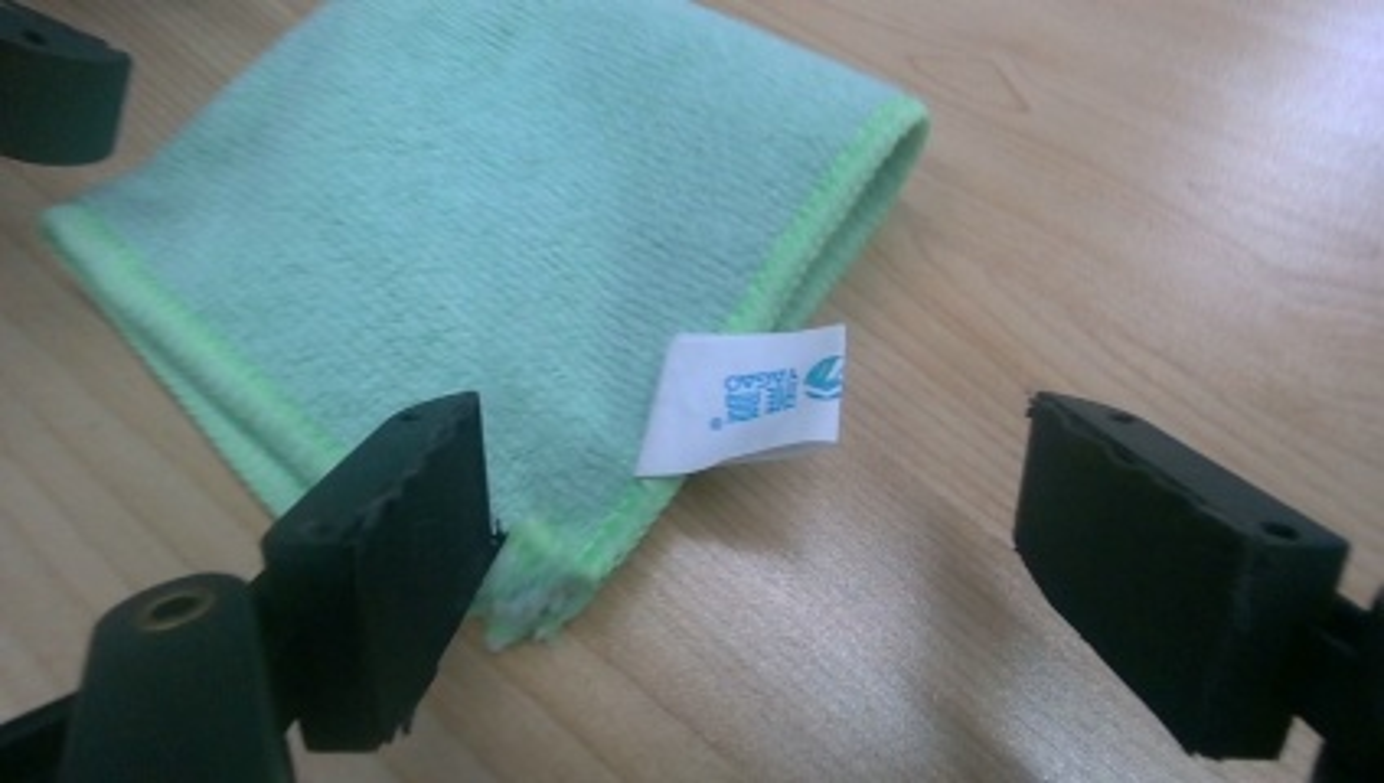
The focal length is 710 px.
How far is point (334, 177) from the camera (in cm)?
13.5
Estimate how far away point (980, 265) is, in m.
0.142
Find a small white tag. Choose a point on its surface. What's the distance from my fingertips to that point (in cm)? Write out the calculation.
Where the fingertips would meet: pixel (747, 432), depth: about 11.2 cm
Small white tag: pixel (745, 399), depth: about 10.3 cm
Ahead = object depth - fingertip depth = 10.3 - 11.2 = -0.9 cm
Right of the fingertips: about -0.1 cm
Down from the fingertips: about -0.5 cm
Total distance = sqrt(ahead^2 + right^2 + down^2) = sqrt((-0.9)^2 + (-0.1)^2 + (-0.5)^2) = 1.0 cm
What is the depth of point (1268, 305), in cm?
13.6
